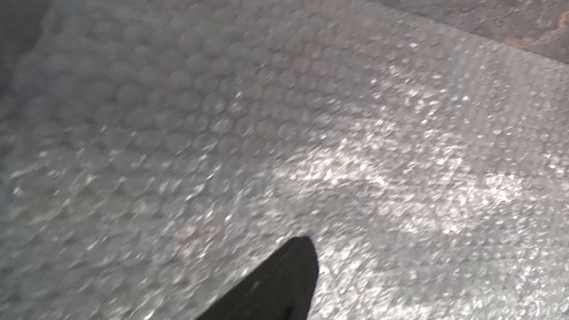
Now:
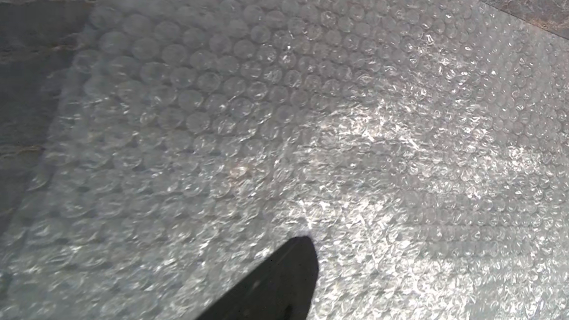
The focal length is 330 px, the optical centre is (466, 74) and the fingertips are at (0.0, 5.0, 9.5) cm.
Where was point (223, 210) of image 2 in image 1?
[169, 276]
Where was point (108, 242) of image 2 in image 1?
out of view
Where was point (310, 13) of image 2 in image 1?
[261, 56]
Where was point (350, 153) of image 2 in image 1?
[310, 199]
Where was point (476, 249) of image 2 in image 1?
[455, 289]
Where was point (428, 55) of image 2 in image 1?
[393, 88]
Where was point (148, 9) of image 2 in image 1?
[78, 69]
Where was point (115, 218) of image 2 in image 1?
[43, 299]
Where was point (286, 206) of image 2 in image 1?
[240, 264]
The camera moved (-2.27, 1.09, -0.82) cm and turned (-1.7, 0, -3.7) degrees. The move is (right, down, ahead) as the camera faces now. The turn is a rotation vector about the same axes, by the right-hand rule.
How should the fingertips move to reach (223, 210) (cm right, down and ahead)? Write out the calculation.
Same point in image 1: (169, 276)
Lens distortion: small
With the camera's turn undone = (169, 276) rotated by (1.7, 0, 3.7) degrees = (162, 244)
Parallax in x = 162 - 223 = -61 px
Pixels from centre = 162 - 466 = -304 px
Depth = (focal length × move right - pixels from centre × move ahead) / parallax = (330 × (-2.27) - (-304) × (-0.82)) / (-61) = (-749.1 - 249.28) / (-61) = -998.38 / (-61) = 16.4 cm
Right of the camera ≈ -12.1 cm
Down from the camera ≈ 6.3 cm
From the fingertips = (right, down, depth) - fingertips = (-12.1, 6.3, 16.4) - (0.0, 5.0, 9.5) = (-12.1, 1.3, 6.9) cm
If I closed now, would that point be between the fingertips? no
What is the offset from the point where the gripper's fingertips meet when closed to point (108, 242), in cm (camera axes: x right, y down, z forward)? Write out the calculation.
Same point in image 1: out of view, so can't triangulate
Depth by eye ≈ 13.9 cm
Right of the camera ≈ -15.2 cm
Down from the camera ≈ 6.6 cm
From the fingertips = (right, down, depth) - fingertips = (-15.2, 6.6, 13.9) - (0.0, 5.0, 9.5) = (-15.2, 1.6, 4.4) cm
If I closed now, would that point be between the fingertips? no
